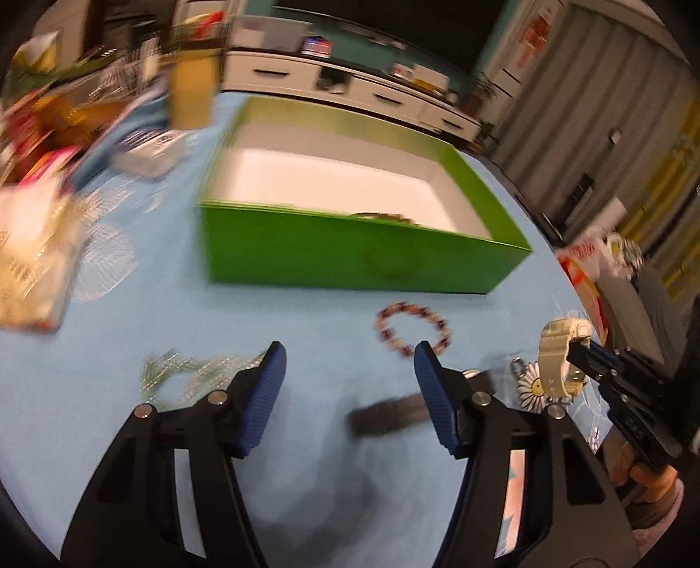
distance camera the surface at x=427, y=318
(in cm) 22.1 cm.
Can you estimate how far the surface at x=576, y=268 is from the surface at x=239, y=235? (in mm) 1014 mm.
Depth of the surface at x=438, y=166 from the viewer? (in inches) 14.0 in.
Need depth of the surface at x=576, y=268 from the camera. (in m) 0.691 m.
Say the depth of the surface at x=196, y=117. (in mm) 282 mm.
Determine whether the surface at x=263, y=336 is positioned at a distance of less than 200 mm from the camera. Yes.
